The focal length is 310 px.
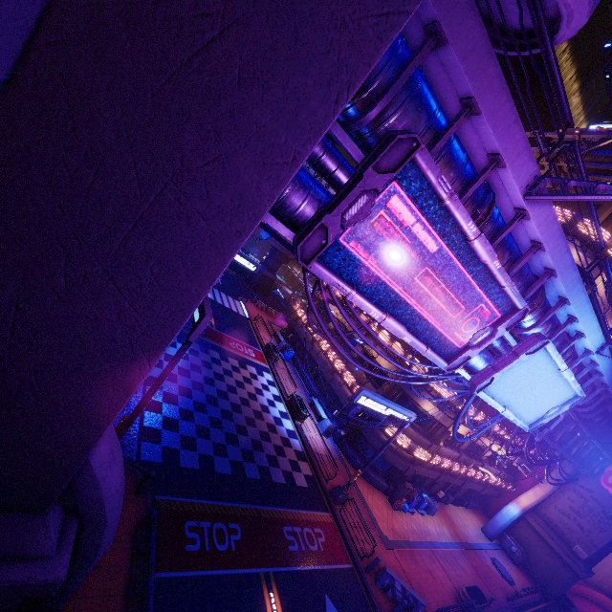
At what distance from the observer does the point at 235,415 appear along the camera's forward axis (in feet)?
63.5

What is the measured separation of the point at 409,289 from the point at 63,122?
6.92 meters

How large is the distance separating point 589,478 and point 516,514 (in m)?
7.82

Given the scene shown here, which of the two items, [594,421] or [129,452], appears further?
[594,421]

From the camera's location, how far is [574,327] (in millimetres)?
12789

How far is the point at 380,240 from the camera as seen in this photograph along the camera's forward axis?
258 inches

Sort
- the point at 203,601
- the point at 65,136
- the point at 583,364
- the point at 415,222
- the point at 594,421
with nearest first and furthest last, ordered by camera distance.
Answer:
the point at 65,136 → the point at 415,222 → the point at 203,601 → the point at 583,364 → the point at 594,421

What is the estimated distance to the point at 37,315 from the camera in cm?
387

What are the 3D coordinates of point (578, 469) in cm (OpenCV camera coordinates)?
(2560, 1543, 2880)

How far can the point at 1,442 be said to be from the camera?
4453 mm

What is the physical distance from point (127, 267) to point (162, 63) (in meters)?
2.33

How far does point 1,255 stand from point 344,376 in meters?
24.7

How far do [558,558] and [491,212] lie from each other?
122 ft

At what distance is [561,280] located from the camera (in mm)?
9922

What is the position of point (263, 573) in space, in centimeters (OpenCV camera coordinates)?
(-169, 1062, 1216)

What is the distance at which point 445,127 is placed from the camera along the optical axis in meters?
6.39

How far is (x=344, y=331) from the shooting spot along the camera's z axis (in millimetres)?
30781

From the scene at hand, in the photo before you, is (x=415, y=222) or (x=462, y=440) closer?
(x=415, y=222)

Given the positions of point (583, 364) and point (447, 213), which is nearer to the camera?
point (447, 213)

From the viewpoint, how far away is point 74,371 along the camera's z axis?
172 inches

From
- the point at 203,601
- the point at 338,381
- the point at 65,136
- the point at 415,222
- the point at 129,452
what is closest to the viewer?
the point at 65,136

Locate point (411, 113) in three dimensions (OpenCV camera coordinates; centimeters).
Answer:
(204, -372, 591)

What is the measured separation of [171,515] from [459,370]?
40.2 feet
